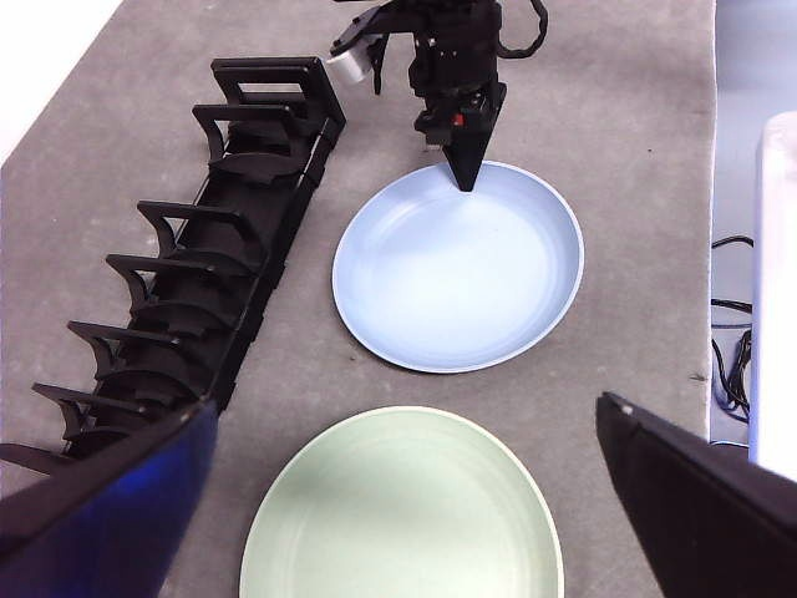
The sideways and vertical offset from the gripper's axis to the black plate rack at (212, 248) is 177 mm to the left and 64 mm down.
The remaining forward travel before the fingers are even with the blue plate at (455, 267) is 331 mm.
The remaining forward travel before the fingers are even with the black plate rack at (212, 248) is 382 mm.
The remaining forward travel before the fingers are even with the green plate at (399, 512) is 191 mm.
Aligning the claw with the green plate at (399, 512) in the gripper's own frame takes 6 mm to the left and 195 mm down.
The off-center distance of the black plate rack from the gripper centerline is 177 mm to the left.
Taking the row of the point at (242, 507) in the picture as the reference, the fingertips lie above it.
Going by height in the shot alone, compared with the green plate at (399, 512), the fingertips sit higher.
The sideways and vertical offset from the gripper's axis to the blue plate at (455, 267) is 39 mm to the right and 66 mm down.
